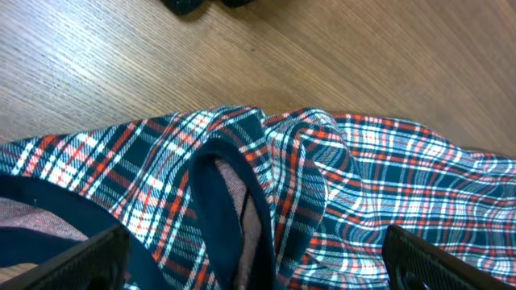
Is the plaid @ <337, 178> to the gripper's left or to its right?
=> Right, no doubt.
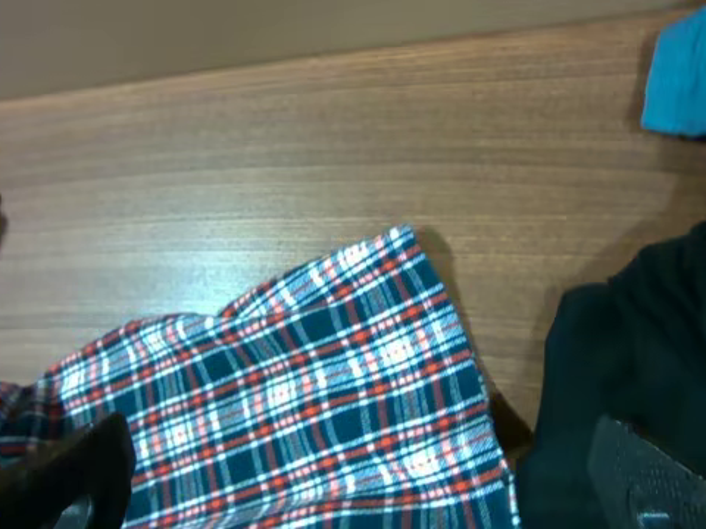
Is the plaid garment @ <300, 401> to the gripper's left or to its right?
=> Left, no doubt.
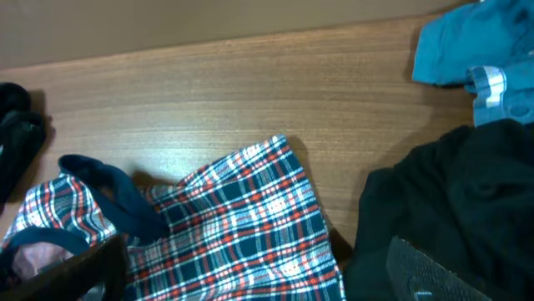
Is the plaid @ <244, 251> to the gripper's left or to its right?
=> Left, no doubt.
